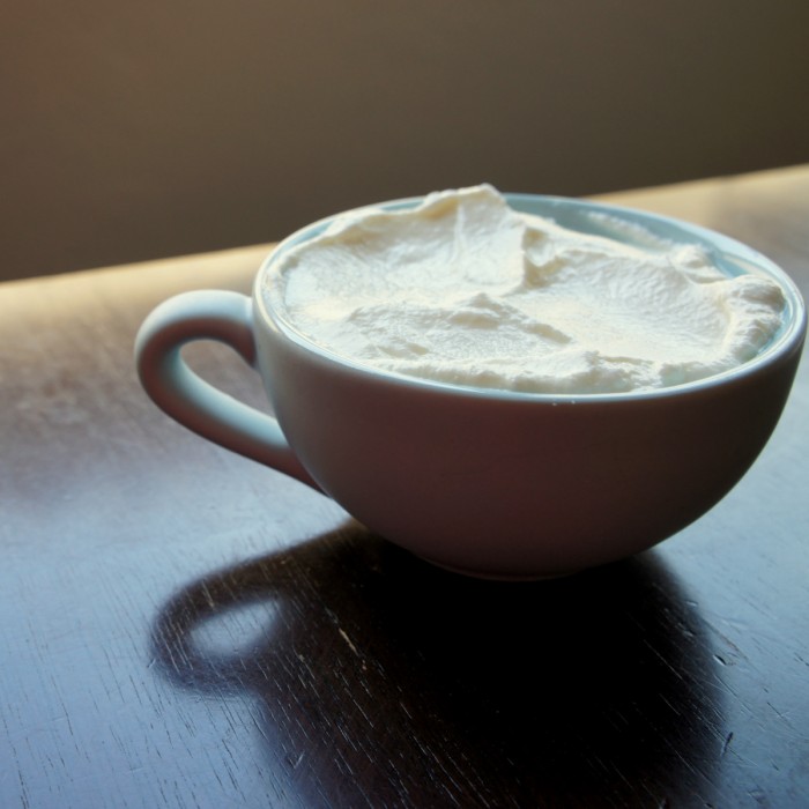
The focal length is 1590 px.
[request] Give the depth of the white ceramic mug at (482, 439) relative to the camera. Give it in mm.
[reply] Approx. 283 mm
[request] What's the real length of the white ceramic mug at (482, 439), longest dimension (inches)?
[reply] Approx. 4.5 in
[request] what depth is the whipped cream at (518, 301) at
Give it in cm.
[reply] Approx. 32.5 cm
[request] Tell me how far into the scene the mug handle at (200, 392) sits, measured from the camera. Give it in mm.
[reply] Approx. 341 mm
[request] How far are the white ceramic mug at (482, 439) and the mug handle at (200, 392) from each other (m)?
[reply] Approx. 0.082 m
